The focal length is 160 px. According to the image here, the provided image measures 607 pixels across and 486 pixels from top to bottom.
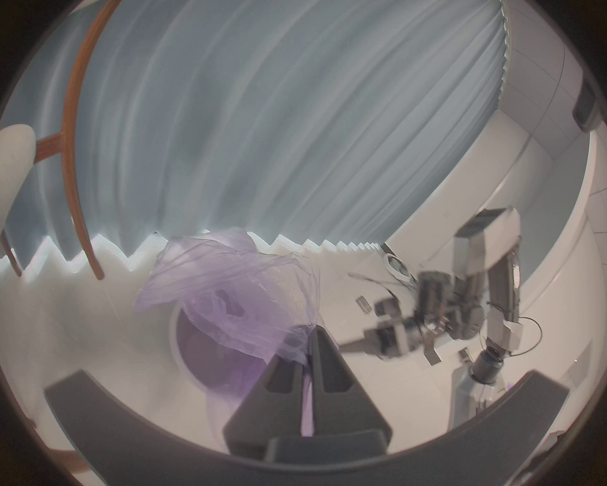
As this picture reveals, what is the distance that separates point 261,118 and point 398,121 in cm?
56.7

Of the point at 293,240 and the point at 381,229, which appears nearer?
the point at 293,240

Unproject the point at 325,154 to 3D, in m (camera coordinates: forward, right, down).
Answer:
(0.552, 0.082, -0.325)

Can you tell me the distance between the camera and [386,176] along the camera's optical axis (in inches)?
32.66

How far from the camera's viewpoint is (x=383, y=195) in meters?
1.001

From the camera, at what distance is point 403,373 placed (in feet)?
2.214

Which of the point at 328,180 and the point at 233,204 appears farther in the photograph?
the point at 328,180

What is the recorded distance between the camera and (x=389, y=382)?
59.0 cm

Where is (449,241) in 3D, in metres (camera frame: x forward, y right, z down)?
(1.615, 1.812, -0.018)

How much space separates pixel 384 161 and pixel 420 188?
94.2cm

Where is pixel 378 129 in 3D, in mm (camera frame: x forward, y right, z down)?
(529, 295, -446)

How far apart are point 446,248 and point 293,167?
7.052ft

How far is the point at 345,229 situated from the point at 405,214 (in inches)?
40.68

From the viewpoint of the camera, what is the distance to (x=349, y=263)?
4.127 ft

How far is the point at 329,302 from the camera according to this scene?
803mm

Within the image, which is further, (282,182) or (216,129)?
(282,182)

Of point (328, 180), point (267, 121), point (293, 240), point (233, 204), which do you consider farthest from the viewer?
point (293, 240)

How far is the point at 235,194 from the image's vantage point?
1.669ft

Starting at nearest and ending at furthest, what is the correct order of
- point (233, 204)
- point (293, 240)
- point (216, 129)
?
point (216, 129)
point (233, 204)
point (293, 240)

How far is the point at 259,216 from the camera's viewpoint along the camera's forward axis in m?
0.674

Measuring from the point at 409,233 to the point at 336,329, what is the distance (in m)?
1.827

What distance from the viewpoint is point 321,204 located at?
770mm

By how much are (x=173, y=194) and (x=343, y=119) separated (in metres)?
0.584
